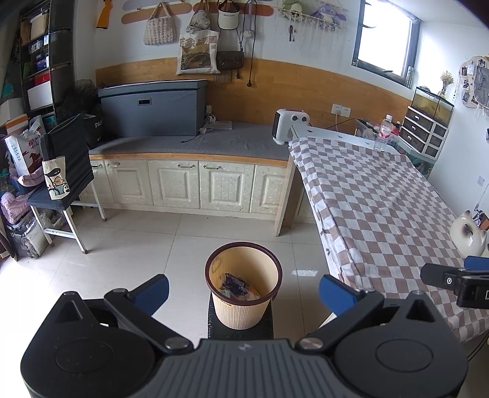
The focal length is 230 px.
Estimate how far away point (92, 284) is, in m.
1.10
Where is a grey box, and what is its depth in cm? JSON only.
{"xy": [170, 107], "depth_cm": 127.1}
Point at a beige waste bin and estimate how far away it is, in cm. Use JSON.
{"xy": [250, 261], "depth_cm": 83.4}
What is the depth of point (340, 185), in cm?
68.9
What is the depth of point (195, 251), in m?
1.38
